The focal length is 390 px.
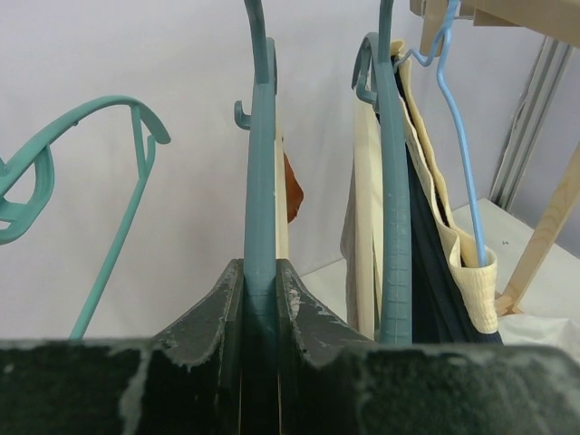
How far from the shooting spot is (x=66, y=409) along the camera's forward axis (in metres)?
0.030

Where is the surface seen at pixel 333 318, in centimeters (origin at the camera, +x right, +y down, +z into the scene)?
(1.0, 2.3, 9.1)

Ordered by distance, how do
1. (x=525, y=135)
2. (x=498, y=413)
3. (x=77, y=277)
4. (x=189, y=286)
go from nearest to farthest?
1. (x=498, y=413)
2. (x=77, y=277)
3. (x=189, y=286)
4. (x=525, y=135)

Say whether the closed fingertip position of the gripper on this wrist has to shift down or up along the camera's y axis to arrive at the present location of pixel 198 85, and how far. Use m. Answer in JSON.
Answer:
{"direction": "up", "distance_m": 0.171}

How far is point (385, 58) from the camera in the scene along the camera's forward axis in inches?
8.89

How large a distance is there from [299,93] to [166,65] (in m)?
0.176

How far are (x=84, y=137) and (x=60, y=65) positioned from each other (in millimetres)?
78

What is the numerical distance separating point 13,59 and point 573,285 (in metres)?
0.852

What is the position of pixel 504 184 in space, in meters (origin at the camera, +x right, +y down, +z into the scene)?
(0.452, -0.070, 0.853)

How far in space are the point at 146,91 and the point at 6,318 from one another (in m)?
0.352

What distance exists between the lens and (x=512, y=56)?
67.4cm

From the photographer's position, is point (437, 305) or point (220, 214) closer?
point (437, 305)

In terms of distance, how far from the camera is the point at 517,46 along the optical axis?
0.664 metres

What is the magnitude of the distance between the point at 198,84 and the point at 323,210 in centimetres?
30.5

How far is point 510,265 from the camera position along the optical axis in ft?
2.379

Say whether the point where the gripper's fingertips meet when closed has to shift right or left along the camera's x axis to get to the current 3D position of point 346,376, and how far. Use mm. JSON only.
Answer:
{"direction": "right", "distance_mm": 17}

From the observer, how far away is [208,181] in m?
0.524

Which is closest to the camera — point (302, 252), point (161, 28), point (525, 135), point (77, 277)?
point (161, 28)

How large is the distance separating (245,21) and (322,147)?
8.37 inches

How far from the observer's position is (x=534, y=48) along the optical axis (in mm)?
687

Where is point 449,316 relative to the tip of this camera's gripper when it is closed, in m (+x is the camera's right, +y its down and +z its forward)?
(0.096, 0.033, 0.063)

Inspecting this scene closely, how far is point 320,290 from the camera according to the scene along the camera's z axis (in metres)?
0.707

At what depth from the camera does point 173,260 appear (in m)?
0.569

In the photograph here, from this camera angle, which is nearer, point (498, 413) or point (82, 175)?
point (498, 413)

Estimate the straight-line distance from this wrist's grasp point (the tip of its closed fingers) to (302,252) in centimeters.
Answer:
55.1

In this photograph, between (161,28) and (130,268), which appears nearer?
(161,28)

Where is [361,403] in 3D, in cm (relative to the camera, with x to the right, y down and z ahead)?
(0.6, 1.6, 3.4)
